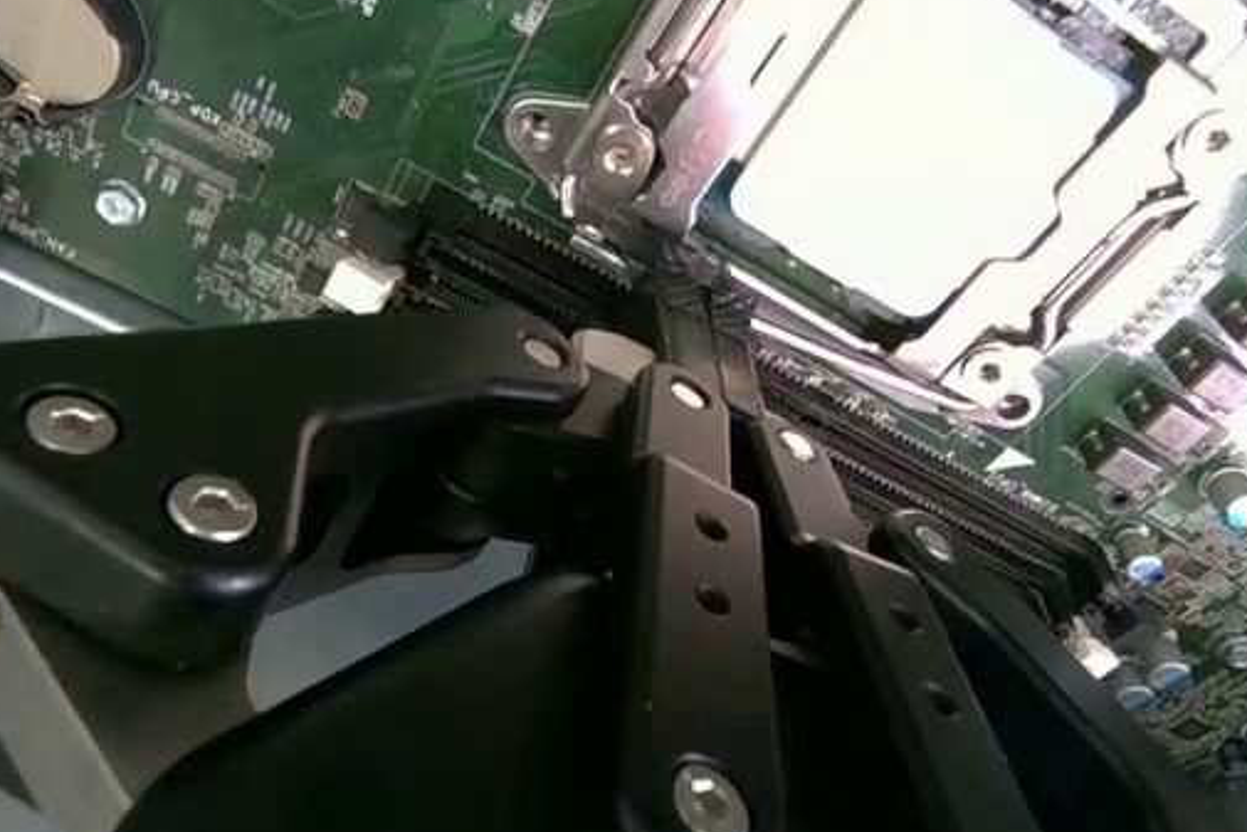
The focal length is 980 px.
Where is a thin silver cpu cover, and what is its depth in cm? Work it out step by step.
Pixel: (912, 166)
Edge pixels: (834, 277), (1025, 17)
Size in the image = √((1025 − 834)² + (277 − 17)²) = 323 px
Physical size ≈ 4.3 cm
Distance = focal length × physical size ÷ size in the image = 980 × 4.3 ÷ 323 = 13.0 cm
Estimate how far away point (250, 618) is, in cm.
7.1
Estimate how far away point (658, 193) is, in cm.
14.4
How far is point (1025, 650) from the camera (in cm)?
10.2
